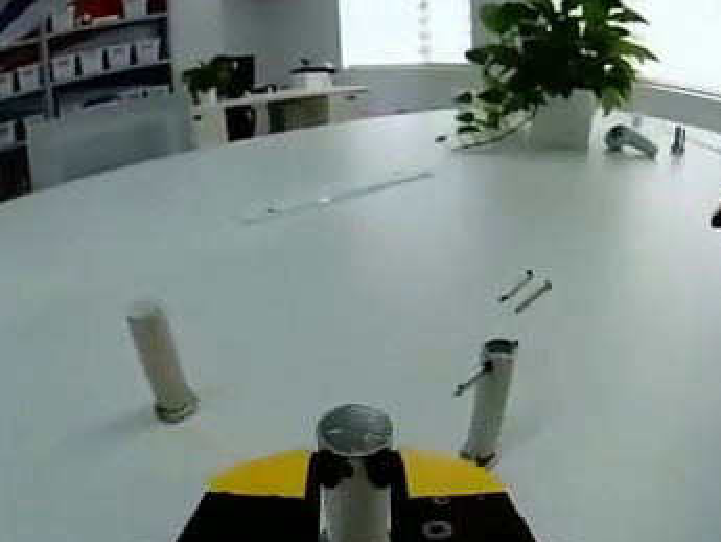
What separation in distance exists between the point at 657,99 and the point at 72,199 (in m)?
2.57

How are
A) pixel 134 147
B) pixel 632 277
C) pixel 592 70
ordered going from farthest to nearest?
1. pixel 134 147
2. pixel 592 70
3. pixel 632 277

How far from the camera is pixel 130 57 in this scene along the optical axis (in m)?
4.08

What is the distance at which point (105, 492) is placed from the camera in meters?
0.17

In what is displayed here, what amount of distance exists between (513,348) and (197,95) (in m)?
3.46

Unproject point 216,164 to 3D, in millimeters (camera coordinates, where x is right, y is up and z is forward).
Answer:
(-280, 206, 811)

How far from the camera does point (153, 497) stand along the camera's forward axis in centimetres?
16.7

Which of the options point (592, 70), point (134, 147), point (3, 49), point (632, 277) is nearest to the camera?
point (632, 277)

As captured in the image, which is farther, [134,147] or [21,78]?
[21,78]

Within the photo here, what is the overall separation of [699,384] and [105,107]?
116.8 centimetres

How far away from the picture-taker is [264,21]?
4915mm

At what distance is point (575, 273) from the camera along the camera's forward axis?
1.123 feet

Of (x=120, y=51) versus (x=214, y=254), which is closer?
(x=214, y=254)

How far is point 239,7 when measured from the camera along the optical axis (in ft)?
15.36

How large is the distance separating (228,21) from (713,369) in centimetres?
577.1

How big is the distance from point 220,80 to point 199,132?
695 millimetres

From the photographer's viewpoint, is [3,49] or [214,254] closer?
[214,254]

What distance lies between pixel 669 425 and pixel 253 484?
212mm

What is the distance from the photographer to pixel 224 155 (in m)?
0.89

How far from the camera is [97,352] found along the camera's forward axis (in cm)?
26.6

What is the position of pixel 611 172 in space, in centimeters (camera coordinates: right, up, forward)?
(42.6, 16.3, 65.2)

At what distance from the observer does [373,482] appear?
4.17 inches

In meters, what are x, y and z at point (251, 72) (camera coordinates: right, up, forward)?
(-0.924, 1.698, 3.442)
